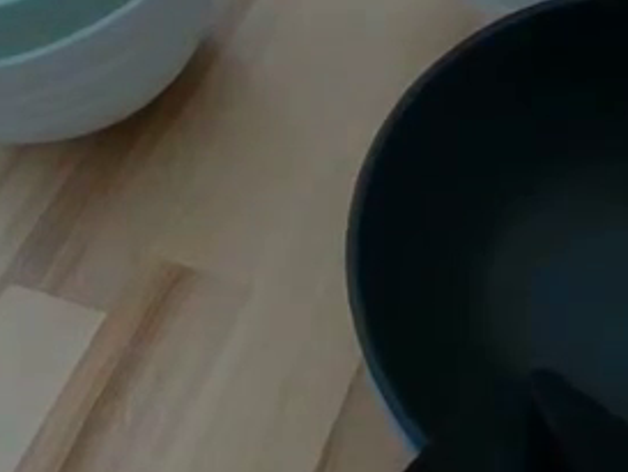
Prompt: Tell me if the spot at pixel (106, 169) is farther away than the spot at pixel (228, 417). (yes/no)
Response: Yes

Prompt: In this photo, does the spot at pixel (175, 265) lie less than 70 cm from the point the shot was taken from? (yes/no)
Response: Yes

Prompt: Depth of the spot at pixel (212, 468) from the viewer? Tell me briefly.
Response: 24.8 cm or so.

Prompt: In this picture, how far from the camera is the spot at pixel (192, 212)? Tell me briefly.
Response: Depth: 30.3 cm.

Prompt: Check whether the distance from the camera to the spot at pixel (72, 397) exceeds 65 cm. (yes/no)
Response: No

Prompt: Compute the depth of the spot at pixel (277, 427) in camera coordinates. Answer in a sentence.
Response: The depth is 25.1 cm.

Prompt: How much is the distance from the spot at pixel (228, 417) to the spot at pixel (212, 468)? Answer in a sentence.
Response: It's about 1.7 cm.

Prompt: Next, the distance between the spot at pixel (72, 397) and the spot at pixel (175, 265). Tell me briefly.
Response: approx 5.8 cm

